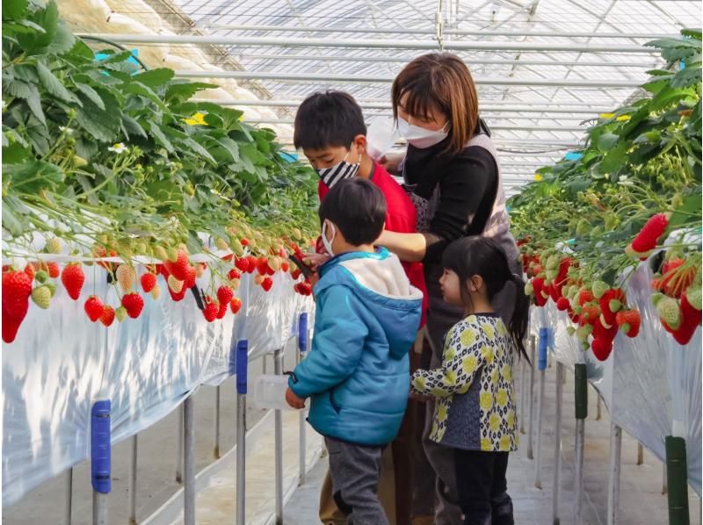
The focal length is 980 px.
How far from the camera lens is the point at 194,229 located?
99.7 inches

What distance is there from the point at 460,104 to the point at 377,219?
1.38 ft

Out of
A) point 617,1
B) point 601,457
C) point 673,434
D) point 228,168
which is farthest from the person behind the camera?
point 617,1

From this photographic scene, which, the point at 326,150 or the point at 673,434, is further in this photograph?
the point at 326,150

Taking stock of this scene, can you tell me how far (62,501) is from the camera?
4613mm

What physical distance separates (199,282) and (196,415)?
4427 mm

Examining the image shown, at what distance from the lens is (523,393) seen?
6840mm

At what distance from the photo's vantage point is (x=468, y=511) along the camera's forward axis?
2.75m

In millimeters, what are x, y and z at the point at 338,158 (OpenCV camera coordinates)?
(-34, -282, 2648)

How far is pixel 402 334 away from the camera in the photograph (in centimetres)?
251

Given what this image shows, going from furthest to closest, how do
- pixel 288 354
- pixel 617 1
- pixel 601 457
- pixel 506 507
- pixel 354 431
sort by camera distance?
pixel 617 1
pixel 288 354
pixel 601 457
pixel 506 507
pixel 354 431

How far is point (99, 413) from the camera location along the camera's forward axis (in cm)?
212

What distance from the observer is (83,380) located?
204 centimetres

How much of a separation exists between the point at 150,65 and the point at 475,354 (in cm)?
750

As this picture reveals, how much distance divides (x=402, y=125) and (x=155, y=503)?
2.78 m

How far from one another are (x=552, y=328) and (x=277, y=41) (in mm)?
3274

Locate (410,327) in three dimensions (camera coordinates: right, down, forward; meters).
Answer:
(0.15, 0.17, 2.53)

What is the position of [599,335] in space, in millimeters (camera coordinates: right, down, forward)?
(496, 147, 1955)

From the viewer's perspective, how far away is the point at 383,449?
2.59 m

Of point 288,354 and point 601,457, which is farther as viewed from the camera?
point 288,354

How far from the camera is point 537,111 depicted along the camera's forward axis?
34.6 ft

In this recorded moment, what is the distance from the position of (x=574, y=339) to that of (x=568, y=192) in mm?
642

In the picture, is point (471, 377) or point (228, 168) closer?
point (471, 377)
